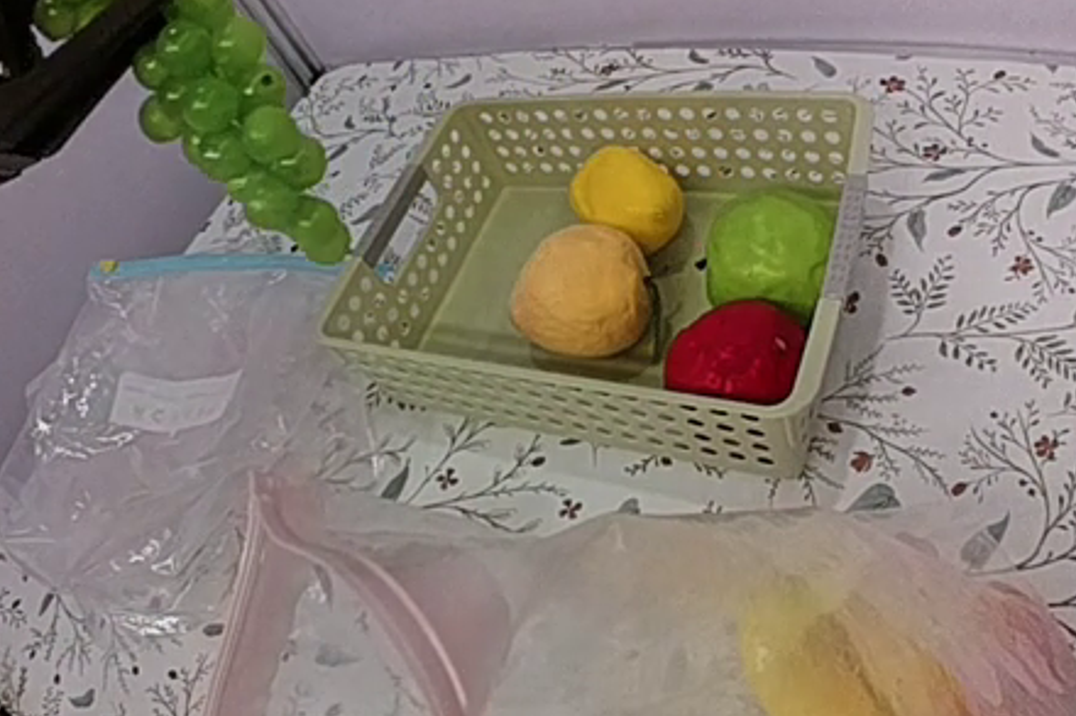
**Question:** How about the toy fruit at pixel (580, 292), does it exceed 2 inches across? Yes or no?
**Answer:** yes

**Question:** Given the basket and the toy fruit at pixel (580, 292), return the one farther from the camera.
**Answer:** basket

**Question:** Between the toy fruit at pixel (580, 292) and the red fruit at pixel (739, 353), how far is it, in inches? Number only.
**Answer:** 4.1

